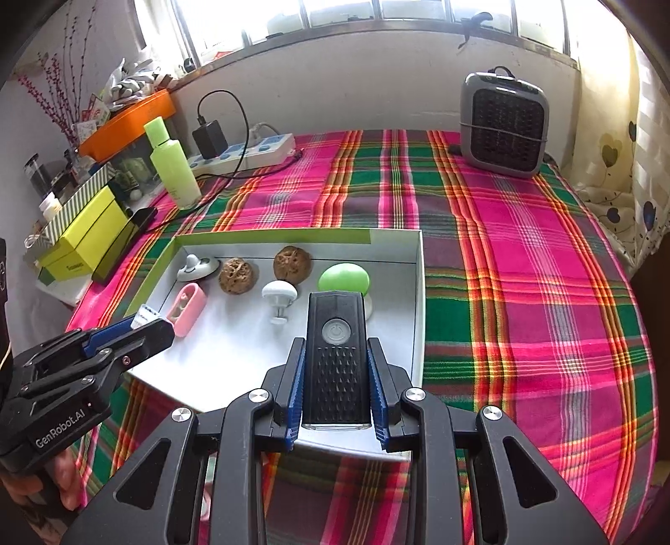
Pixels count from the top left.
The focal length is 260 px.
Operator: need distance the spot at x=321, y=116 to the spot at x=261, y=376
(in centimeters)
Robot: About 51.5 centimeters.
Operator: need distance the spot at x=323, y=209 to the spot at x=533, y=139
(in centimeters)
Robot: About 27.4 centimeters.
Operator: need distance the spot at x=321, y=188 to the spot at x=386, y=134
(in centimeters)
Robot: About 19.2 centimeters.
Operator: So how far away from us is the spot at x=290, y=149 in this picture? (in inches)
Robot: About 15.1 inches.
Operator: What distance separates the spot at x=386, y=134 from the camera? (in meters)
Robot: About 0.379 meters.
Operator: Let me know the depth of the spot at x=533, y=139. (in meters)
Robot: About 0.202 meters.
